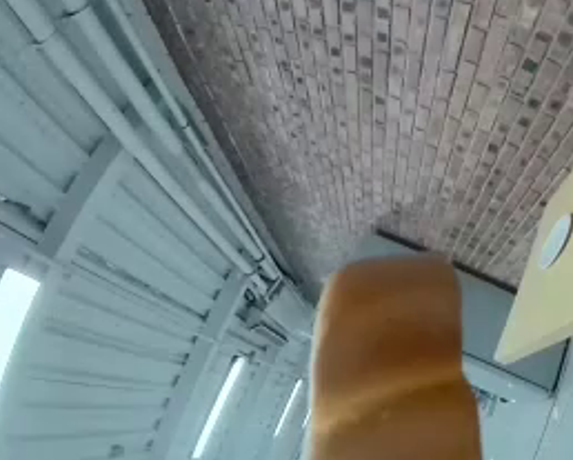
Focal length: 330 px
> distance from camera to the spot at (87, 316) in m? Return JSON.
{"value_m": 2.30}
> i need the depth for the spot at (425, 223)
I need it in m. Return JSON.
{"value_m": 1.91}
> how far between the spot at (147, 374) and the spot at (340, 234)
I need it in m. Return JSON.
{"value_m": 2.20}
